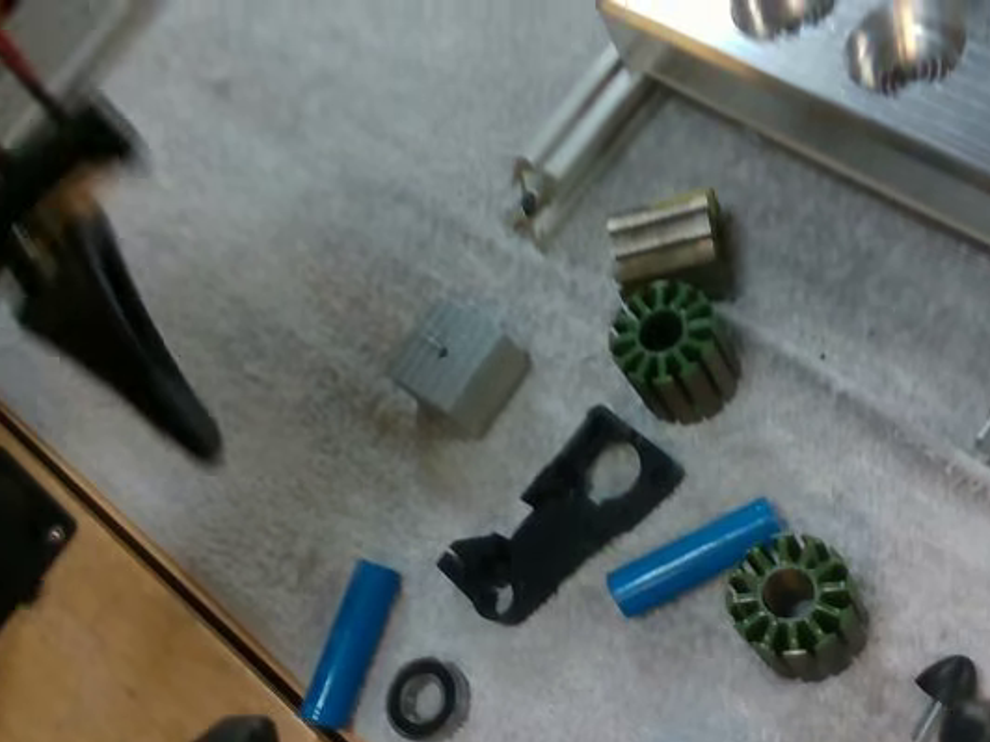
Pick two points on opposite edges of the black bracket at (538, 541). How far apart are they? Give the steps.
True size ≈ 9.1 cm
Opposite edges: (473, 604), (645, 439)
Size in the image = √((645 - 473)² + (604 - 439)²) = 238 px
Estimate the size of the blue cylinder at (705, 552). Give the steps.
True size ≈ 6.3 cm
Opposite edges: (614, 599), (776, 517)
Size in the image = √((776 - 614)² + (599 - 517)²) = 182 px
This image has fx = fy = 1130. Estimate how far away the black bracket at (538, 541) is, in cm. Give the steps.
Depth = focal length × true size / size in the image = 1130 × 9.1 / 238 = 43.2 cm
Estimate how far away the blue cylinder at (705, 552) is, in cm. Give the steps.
Depth = focal length × true size / size in the image = 1130 × 6.3 / 182 = 39.1 cm
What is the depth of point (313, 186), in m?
0.550
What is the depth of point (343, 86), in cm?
56.5
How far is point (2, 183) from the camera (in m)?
0.271
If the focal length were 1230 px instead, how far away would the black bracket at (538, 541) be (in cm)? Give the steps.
Depth = focal length × true size / size in the image = 1230 × 9.1 / 238 = 47.0 cm
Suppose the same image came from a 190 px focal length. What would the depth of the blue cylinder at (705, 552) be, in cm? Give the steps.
Depth = focal length × true size / size in the image = 190 × 6.3 / 182 = 6.6 cm
